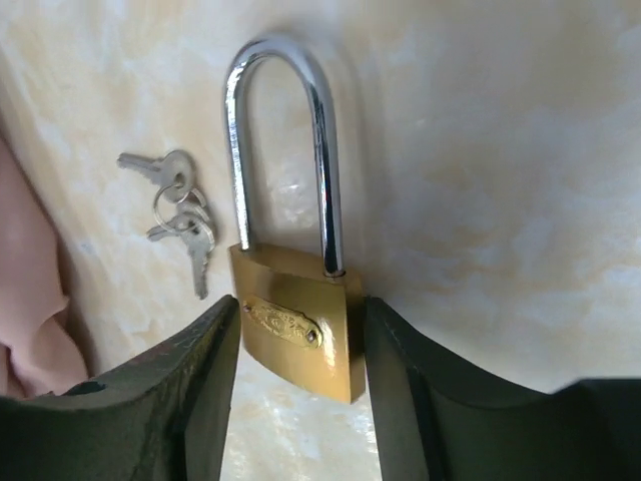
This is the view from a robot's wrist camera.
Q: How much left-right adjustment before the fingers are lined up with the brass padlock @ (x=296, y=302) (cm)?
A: Left: 0.2 centimeters
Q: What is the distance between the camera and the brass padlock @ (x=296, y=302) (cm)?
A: Roughly 14.4 centimeters
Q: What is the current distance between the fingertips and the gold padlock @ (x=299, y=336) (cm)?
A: Roughly 1.1 centimeters
